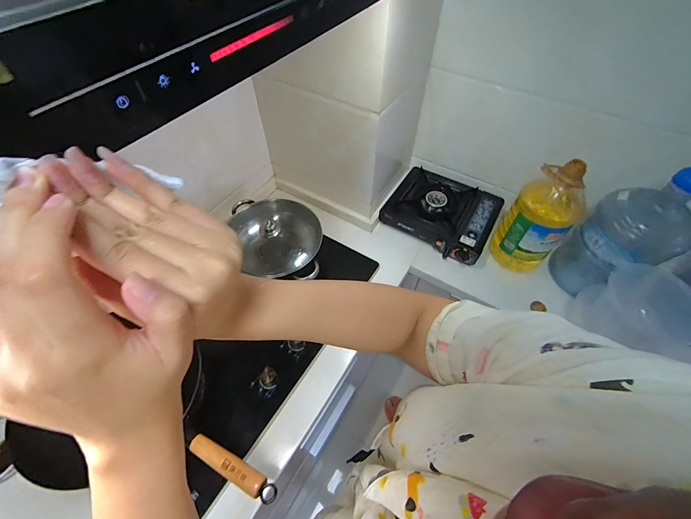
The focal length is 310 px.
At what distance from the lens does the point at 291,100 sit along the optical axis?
85.1 cm

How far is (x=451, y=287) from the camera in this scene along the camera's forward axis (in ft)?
2.913

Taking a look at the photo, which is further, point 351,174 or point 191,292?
point 351,174

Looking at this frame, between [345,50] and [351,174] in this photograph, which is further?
[351,174]

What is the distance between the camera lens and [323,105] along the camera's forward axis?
31.89 inches

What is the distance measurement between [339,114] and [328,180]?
23.2 cm

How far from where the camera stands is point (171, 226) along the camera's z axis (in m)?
0.180

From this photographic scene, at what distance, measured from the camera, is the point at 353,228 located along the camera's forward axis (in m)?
1.017

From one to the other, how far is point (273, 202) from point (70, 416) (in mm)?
726

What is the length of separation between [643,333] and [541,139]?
0.495 meters

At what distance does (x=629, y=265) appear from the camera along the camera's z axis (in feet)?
2.191

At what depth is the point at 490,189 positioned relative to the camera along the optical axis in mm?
942

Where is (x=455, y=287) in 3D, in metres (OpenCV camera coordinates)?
(0.314, 0.079, 0.880)

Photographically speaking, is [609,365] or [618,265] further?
[618,265]

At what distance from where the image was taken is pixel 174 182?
0.652 ft

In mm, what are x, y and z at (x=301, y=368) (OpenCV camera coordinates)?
(-108, 266, 749)

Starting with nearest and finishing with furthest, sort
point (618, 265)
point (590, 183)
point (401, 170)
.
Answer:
point (618, 265) → point (590, 183) → point (401, 170)

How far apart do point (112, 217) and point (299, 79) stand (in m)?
0.760

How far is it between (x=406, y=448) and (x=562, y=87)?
2.439ft

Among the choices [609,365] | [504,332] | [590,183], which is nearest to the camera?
[609,365]

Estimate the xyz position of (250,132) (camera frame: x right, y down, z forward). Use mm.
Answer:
(-294, -392, 951)

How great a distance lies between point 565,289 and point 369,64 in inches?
29.72

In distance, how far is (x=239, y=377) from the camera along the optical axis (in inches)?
28.21
